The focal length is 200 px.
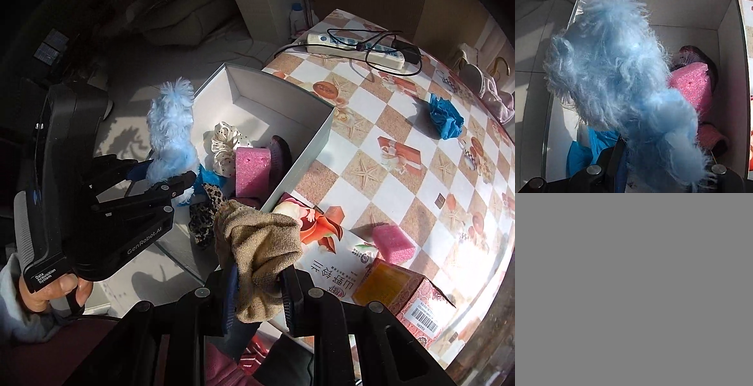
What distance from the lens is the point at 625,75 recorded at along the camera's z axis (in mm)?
86

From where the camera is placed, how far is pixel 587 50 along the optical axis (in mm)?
90

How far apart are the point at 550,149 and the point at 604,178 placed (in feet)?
0.447

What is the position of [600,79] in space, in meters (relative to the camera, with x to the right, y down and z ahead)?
(-0.016, -0.008, 0.092)

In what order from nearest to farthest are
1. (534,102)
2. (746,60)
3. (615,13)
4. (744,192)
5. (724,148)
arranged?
1. (744,192)
2. (615,13)
3. (746,60)
4. (724,148)
5. (534,102)

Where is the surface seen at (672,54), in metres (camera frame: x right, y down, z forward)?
(0.058, -0.064, 0.285)

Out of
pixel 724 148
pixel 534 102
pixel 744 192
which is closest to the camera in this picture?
pixel 744 192

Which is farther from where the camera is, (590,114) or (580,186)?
(590,114)

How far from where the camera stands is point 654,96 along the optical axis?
87 mm

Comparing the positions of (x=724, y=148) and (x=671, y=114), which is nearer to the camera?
(x=671, y=114)

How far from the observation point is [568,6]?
101.3 centimetres

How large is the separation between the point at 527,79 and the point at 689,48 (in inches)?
38.67

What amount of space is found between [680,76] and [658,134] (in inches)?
4.73

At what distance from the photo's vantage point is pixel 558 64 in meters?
0.095

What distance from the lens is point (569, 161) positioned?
22.9 cm

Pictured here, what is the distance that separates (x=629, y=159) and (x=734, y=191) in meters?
0.053

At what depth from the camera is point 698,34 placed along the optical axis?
0.287 meters

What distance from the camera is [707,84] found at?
20.7 centimetres

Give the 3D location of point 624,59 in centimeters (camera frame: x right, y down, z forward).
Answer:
(-0.5, -1.6, 8.6)

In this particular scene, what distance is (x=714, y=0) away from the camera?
0.219 meters

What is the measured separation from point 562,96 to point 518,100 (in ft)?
3.394

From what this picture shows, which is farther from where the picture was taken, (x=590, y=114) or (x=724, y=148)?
(x=724, y=148)
